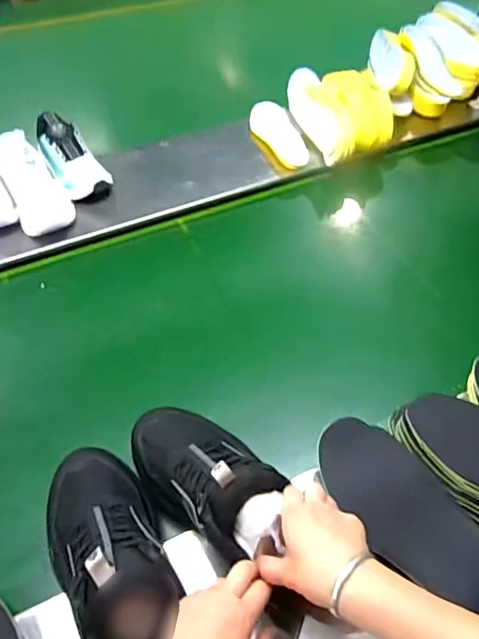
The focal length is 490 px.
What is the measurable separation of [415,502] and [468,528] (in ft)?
0.186

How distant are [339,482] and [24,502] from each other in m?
0.471

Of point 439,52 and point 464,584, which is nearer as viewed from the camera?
point 464,584

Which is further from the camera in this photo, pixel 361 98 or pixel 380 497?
pixel 361 98

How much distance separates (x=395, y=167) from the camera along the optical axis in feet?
3.477

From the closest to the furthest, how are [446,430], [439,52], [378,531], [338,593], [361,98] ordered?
[338,593] → [378,531] → [446,430] → [361,98] → [439,52]

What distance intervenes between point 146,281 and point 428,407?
0.517 meters

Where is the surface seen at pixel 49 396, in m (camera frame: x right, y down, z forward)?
(-0.308, 0.124, 0.810)

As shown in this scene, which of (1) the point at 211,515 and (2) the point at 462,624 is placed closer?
(2) the point at 462,624

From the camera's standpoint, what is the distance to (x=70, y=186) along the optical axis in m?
0.936

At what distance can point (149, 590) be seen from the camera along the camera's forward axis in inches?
16.73

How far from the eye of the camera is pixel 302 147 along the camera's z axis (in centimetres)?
103.4

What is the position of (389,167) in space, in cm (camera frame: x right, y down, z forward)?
(32.6, -32.9, 105.5)

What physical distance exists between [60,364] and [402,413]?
0.550 metres

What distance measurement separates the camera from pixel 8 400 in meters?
0.796

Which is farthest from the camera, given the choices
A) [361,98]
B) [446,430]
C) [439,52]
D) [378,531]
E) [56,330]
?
[439,52]

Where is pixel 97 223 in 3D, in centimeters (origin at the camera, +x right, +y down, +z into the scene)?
(-26.8, -18.3, 94.8)

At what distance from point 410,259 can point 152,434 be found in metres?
0.595

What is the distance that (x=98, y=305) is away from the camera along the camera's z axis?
0.866 metres

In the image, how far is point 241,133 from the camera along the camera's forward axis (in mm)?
1069

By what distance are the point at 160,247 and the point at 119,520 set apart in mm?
535

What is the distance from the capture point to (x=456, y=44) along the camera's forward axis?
1.144 m

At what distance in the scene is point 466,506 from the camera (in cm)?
52.3
